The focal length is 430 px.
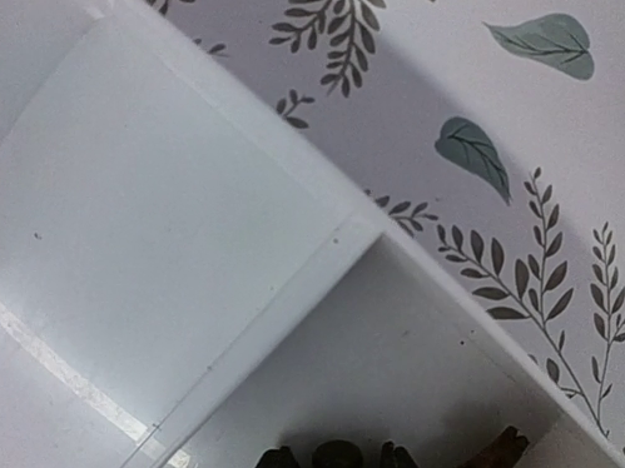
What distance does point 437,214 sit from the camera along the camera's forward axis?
9.1 cm

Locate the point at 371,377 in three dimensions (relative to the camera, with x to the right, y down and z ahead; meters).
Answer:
(0.013, 0.032, 0.091)

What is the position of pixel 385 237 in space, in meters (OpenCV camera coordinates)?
(0.015, 0.001, 0.090)

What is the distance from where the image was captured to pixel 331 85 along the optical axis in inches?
3.49

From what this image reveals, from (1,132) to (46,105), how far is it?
16 mm

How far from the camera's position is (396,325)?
0.09m

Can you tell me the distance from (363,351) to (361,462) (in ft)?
0.09

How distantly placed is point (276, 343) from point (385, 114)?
0.06m

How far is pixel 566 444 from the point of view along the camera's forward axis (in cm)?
9.5

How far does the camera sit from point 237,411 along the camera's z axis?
0.09 metres

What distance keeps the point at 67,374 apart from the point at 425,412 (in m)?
0.09

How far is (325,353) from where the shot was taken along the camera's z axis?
0.09 m

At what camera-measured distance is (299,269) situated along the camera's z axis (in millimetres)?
89

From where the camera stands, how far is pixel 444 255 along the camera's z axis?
0.301 ft

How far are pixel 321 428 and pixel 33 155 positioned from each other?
9.4cm

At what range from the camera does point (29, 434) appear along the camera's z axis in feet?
0.30

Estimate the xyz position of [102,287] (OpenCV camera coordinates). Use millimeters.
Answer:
(-48, 12, 88)
